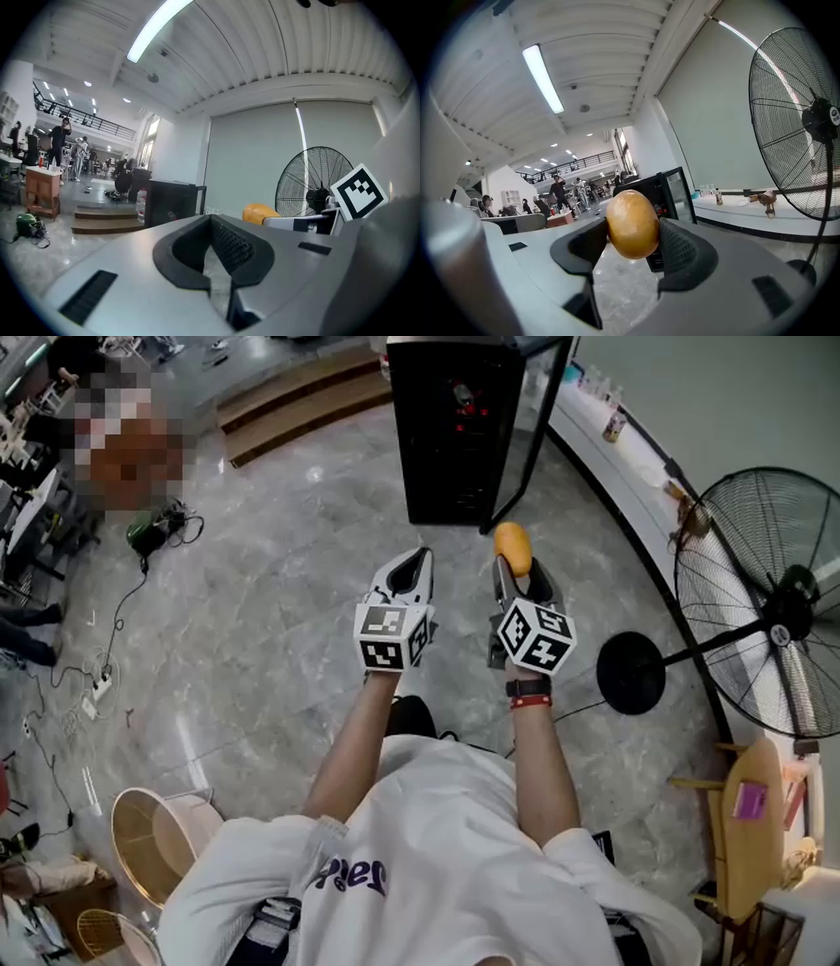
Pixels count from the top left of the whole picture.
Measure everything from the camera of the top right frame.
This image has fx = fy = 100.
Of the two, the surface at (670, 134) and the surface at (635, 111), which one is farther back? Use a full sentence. In this photo, of the surface at (670, 134) and the surface at (635, 111), the more distant one is the surface at (635, 111).
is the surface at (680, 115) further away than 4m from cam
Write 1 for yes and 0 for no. 0
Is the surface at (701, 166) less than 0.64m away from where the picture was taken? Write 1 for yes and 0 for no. 0
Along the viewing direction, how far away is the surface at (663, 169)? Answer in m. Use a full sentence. The depth of the surface at (663, 169) is 2.29m.
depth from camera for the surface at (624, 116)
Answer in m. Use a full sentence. From the viewpoint of this photo, the surface at (624, 116) is 3.03m away.
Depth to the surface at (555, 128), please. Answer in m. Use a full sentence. Measured from the camera, the surface at (555, 128) is 2.30m away.
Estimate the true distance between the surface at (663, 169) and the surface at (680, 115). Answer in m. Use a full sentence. The direct distance between the surface at (663, 169) and the surface at (680, 115) works out to 1.24m.
